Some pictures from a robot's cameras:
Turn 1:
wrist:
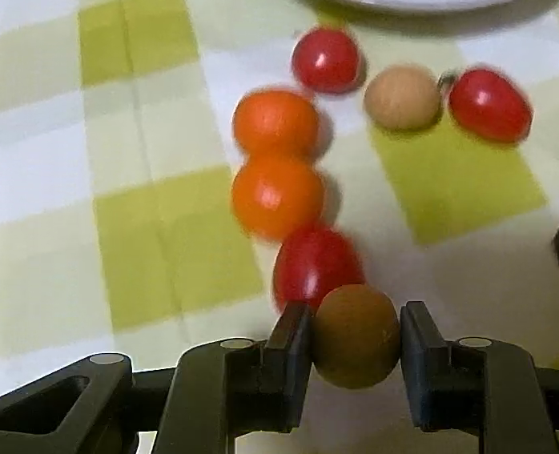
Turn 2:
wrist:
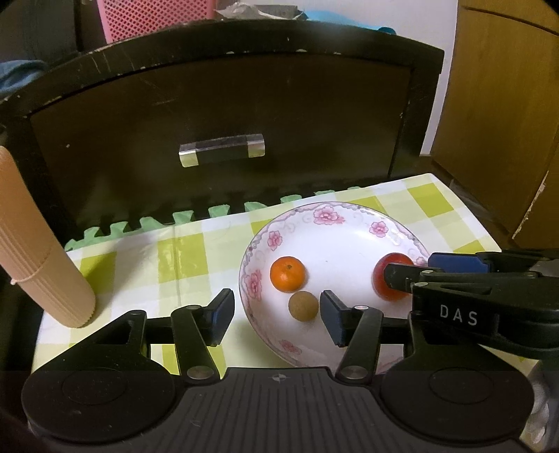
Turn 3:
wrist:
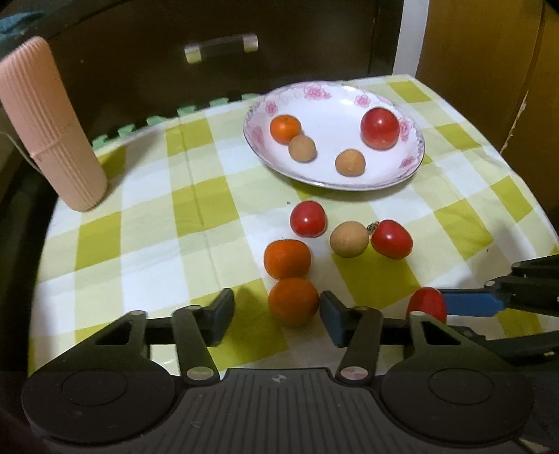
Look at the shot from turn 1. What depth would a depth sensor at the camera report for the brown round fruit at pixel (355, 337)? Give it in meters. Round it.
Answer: Approx. 0.14 m
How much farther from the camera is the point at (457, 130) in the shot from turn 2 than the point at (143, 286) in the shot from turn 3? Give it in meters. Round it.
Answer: 0.48 m
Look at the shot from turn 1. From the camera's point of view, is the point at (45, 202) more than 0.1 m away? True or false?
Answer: True
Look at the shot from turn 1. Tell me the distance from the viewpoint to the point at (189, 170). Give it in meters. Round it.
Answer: Approx. 0.23 m
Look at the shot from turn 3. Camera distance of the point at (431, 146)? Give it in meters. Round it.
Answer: Approx. 0.27 m
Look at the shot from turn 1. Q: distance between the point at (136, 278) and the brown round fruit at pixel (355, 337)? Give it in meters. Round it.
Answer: Approx. 0.10 m
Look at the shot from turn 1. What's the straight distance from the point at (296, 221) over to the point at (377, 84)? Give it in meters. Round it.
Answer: Approx. 0.07 m
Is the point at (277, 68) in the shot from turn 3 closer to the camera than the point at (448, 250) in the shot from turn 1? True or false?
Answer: False
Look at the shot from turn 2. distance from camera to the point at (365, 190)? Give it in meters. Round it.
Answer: Approx. 0.34 m
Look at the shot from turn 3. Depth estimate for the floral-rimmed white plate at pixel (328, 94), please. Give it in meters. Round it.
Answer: Approx. 0.29 m
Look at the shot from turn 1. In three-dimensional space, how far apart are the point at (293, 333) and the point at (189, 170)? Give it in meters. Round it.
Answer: Approx. 0.12 m
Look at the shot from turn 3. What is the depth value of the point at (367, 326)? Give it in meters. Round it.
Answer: Approx. 0.09 m
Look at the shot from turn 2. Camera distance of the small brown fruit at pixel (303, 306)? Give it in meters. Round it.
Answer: Approx. 0.21 m
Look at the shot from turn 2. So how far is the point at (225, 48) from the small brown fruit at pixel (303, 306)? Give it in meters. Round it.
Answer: Approx. 0.25 m
